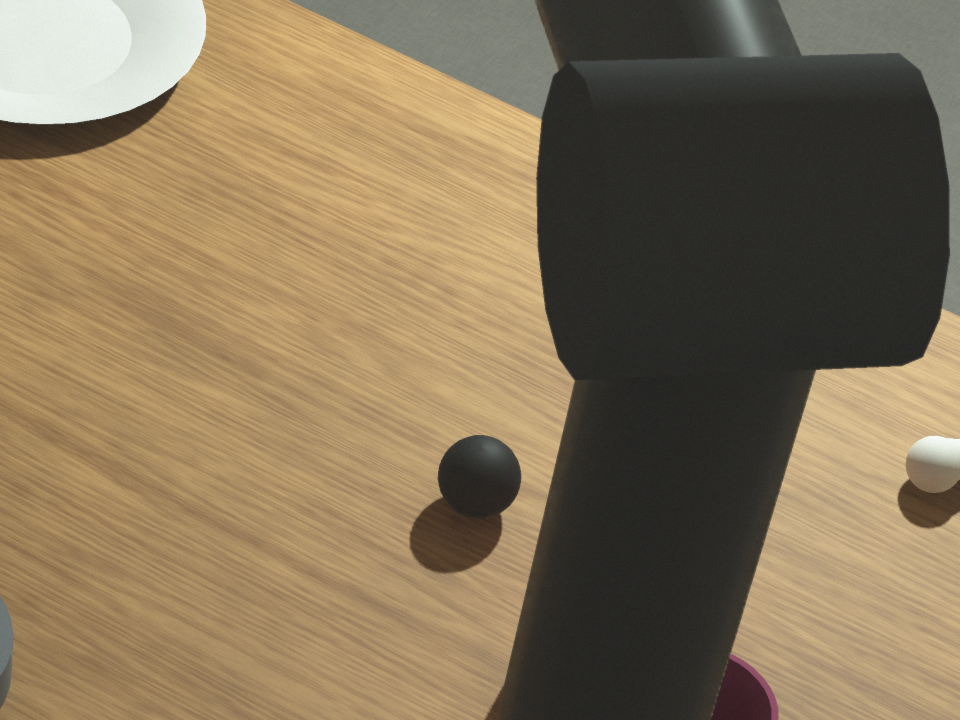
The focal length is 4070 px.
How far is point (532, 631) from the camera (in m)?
1.185
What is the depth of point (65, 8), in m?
2.183
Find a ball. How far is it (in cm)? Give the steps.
Position in the image: (479, 476)
Edges: (479, 435), (479, 518)
Size in the image = 518 - 435 = 83 px
True size: about 3.9 cm
Depth = focal length * true size / size in the image = 4070 * 3.9 / 83 = 191.2 cm
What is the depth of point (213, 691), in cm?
184.4
